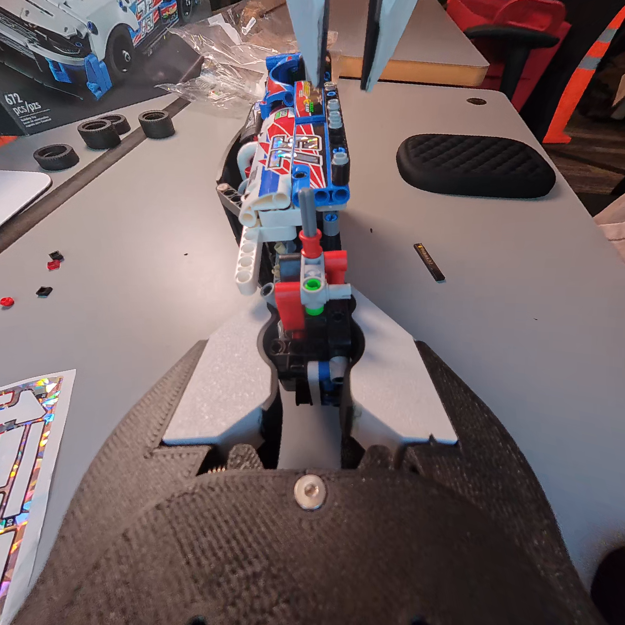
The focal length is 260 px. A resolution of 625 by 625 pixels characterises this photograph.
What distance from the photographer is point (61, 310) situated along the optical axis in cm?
20.8

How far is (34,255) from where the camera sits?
24.3cm

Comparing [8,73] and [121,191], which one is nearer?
[121,191]

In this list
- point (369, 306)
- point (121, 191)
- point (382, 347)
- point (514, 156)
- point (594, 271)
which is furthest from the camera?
point (514, 156)

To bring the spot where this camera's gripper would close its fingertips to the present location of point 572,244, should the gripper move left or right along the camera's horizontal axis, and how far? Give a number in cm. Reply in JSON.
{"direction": "right", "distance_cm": 26.4}

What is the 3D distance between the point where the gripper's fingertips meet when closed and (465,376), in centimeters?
12.7

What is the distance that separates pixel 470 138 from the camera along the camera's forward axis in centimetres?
35.9

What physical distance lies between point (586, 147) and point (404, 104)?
2.643 meters

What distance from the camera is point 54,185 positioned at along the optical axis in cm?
31.1

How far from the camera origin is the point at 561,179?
33.9 cm

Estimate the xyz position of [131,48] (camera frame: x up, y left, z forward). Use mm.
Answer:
(427, 292, 424)

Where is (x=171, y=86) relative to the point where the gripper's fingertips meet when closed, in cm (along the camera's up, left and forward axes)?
(37.1, 24.1, 29.5)

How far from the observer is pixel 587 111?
2412mm

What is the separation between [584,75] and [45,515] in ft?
10.230

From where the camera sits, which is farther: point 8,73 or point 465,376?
point 8,73

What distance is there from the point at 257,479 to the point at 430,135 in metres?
0.453

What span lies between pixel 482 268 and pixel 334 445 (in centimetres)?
21.0

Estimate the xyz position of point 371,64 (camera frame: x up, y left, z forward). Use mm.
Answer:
(99, -24, 105)

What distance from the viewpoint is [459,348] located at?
0.647 feet

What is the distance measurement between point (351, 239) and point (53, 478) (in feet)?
0.902

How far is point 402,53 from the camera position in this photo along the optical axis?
56.9 centimetres

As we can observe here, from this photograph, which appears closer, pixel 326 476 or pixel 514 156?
pixel 326 476

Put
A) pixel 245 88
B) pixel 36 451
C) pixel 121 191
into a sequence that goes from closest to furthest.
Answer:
1. pixel 36 451
2. pixel 121 191
3. pixel 245 88

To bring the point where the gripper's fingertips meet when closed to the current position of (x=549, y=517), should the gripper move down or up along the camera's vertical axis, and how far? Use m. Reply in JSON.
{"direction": "down", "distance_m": 0.054}

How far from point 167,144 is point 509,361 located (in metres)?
0.486

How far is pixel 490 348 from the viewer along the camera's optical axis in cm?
19.7

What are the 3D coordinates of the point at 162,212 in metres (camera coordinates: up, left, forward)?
(0.109, 0.163, 0.285)
